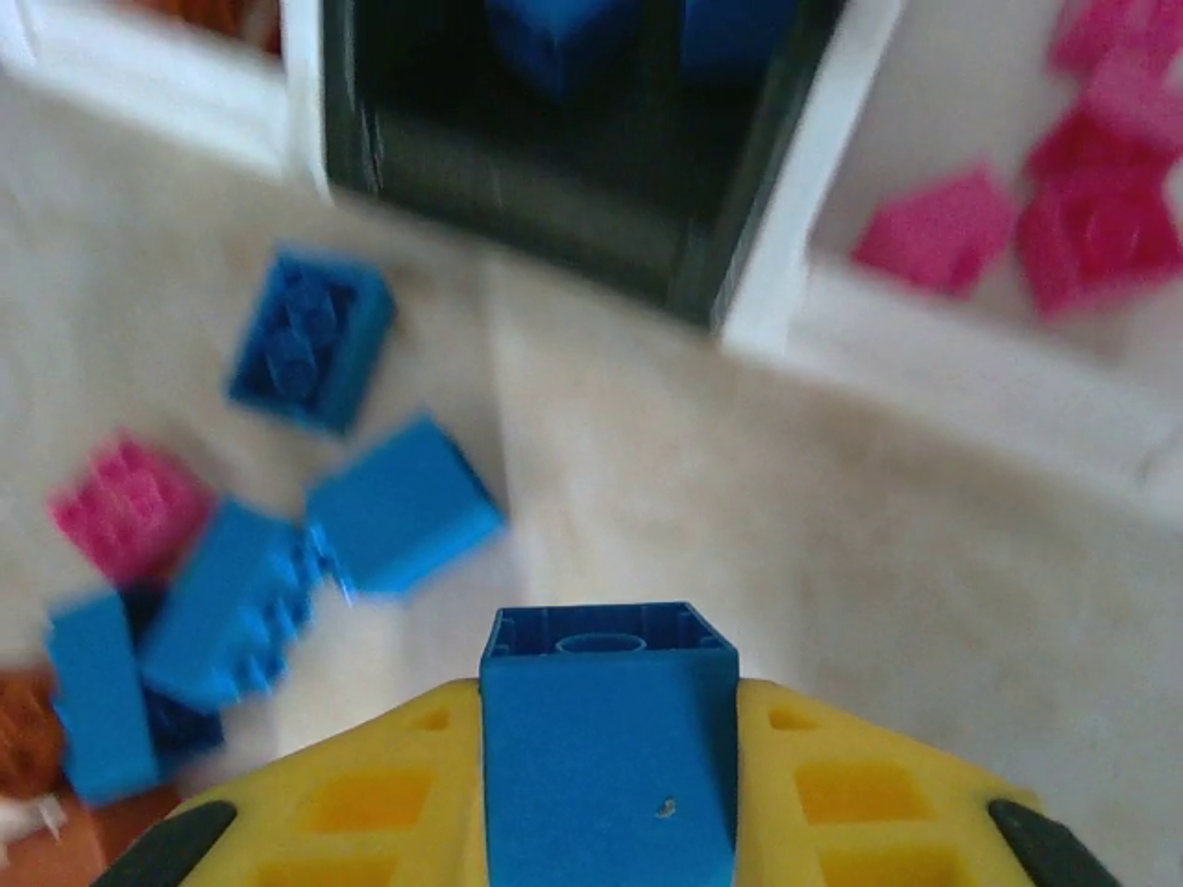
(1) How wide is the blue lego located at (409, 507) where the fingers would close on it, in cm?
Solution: 4.5 cm
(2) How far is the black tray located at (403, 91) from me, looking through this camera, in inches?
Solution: 8.2 in
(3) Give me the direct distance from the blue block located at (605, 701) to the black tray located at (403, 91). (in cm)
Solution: 19.2 cm
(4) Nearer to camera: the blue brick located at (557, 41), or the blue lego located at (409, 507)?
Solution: the blue lego
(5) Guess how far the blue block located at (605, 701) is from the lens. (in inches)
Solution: 3.1 in
